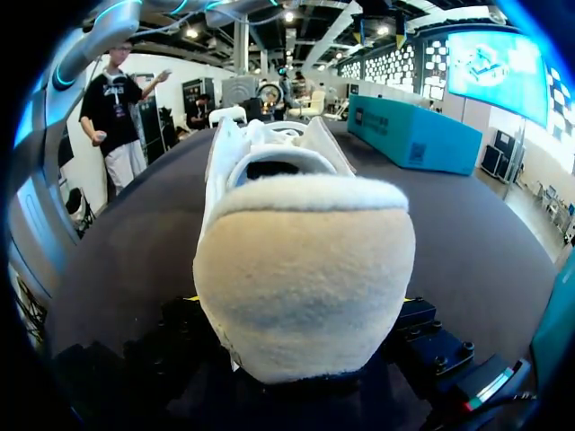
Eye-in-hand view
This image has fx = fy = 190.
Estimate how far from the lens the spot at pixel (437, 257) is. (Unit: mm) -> I'd estimate 164 millimetres.
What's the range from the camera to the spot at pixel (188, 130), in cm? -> I'd estimate 321.0 centimetres.
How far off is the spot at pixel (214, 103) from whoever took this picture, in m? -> Around 3.276 metres.
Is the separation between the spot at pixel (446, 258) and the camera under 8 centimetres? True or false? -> False
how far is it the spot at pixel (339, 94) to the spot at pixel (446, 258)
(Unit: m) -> About 6.132 metres apart.
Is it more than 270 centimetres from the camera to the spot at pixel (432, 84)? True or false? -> True
